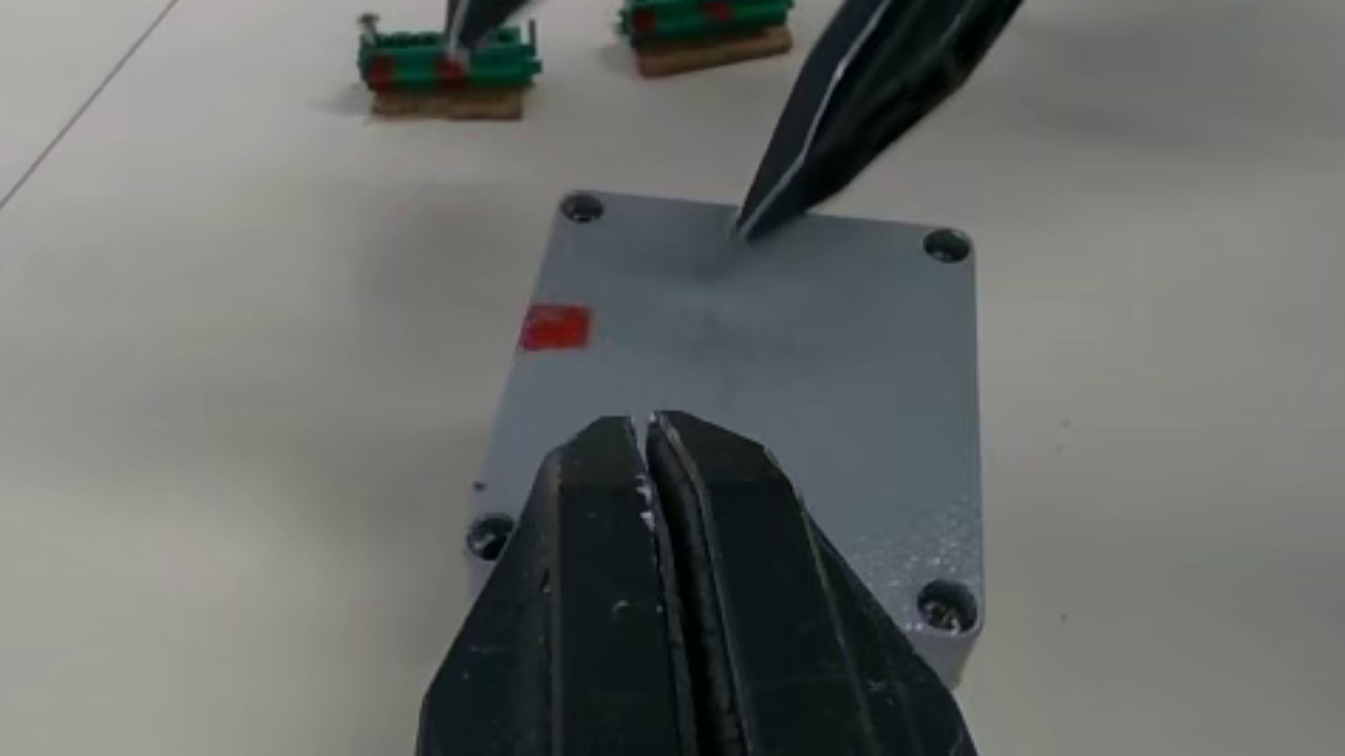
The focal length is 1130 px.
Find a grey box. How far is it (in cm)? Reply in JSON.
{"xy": [825, 344], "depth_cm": 16.1}
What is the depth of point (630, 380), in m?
0.161
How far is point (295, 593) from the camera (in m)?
0.211
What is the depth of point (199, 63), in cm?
32.1
